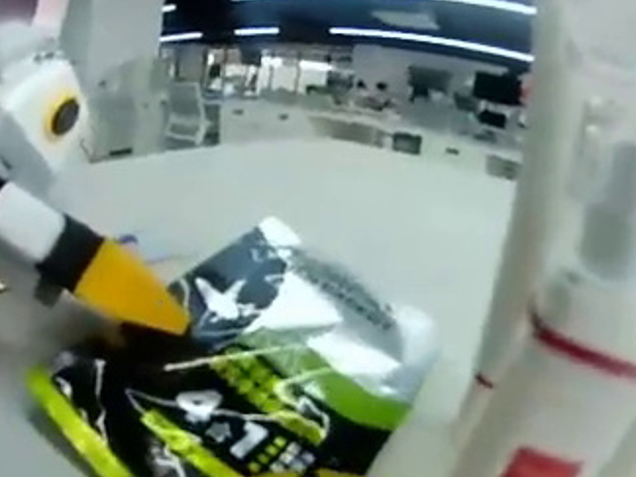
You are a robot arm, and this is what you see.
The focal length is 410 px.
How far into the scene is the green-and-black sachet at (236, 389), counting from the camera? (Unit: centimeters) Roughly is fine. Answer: Roughly 14 centimeters from the viewpoint.
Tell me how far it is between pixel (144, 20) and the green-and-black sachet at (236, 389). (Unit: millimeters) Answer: Around 4812 millimeters.
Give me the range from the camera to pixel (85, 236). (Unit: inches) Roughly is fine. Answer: It's about 6 inches away.
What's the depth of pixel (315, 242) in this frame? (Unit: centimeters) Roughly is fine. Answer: About 33 centimeters from the camera.
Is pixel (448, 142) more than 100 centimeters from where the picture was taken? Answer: yes
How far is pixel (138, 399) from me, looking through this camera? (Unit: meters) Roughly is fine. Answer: I'd estimate 0.13 meters.
